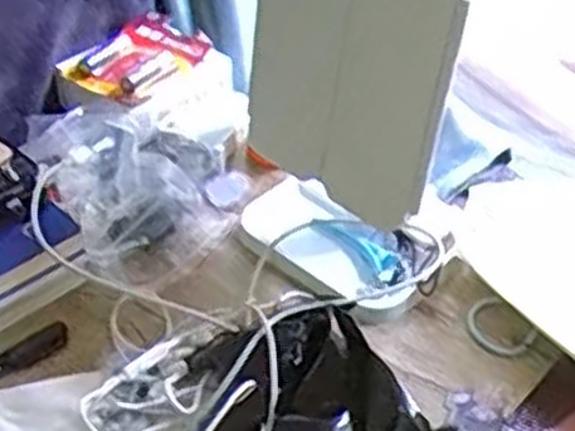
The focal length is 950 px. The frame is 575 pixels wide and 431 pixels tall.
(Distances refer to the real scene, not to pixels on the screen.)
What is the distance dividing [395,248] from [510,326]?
9.5 centimetres

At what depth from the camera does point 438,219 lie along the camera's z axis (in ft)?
2.178

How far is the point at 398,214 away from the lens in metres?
0.566

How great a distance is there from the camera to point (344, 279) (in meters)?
0.642

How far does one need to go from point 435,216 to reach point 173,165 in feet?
0.622

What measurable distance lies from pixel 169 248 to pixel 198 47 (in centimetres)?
20.4

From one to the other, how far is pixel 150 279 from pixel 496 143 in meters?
0.444

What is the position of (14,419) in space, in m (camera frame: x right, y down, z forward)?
(-0.158, 0.118, 0.547)

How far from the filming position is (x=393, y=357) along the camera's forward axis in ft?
1.930

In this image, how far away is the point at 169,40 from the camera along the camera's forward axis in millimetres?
784

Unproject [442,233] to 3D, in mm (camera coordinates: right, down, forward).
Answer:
(107, 13, 659)

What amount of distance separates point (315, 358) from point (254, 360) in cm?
3.2

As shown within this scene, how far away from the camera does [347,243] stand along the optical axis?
653mm

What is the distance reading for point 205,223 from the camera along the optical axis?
67.4cm

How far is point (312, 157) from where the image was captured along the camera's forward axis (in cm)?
60.2

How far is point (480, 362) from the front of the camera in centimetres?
59.1

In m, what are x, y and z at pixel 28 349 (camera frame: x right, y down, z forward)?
(-0.160, 0.083, 0.585)

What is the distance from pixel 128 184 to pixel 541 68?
0.558 metres
